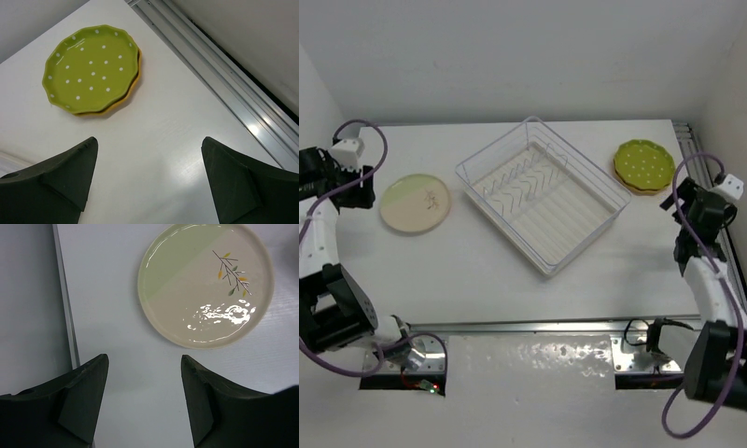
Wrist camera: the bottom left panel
State the distance between the gripper fingertips and the metal rail at <65, 294>.
A: 25.5 centimeters
B: 45.6 centimeters
A: 25.5 centimeters
